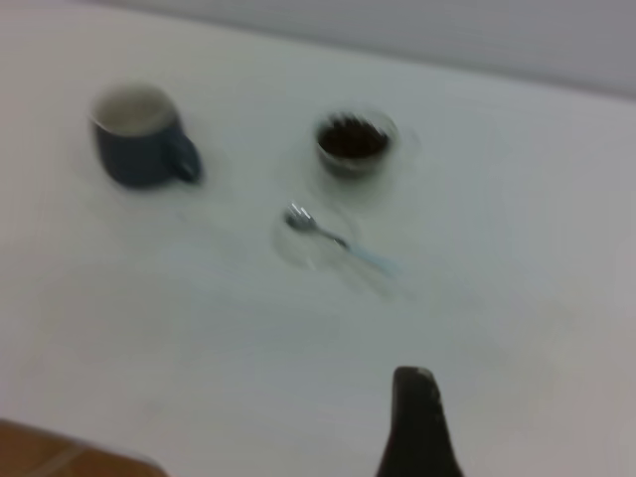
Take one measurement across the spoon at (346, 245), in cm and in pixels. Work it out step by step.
True size ≈ 12.8 cm
Edge pixels: (285, 211), (394, 272)
Size in pixels = √((394 − 285)² + (272 − 211)²) = 125 px
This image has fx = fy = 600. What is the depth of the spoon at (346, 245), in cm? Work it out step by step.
Distance = focal length × true size / size in pixels = 600 × 12.8 / 125 = 61.4 cm
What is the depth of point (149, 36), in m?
0.774
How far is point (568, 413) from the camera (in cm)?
51.1
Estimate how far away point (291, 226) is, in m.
0.611
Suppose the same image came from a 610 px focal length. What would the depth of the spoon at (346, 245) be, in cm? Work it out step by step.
Distance = focal length × true size / size in pixels = 610 × 12.8 / 125 = 62.5 cm
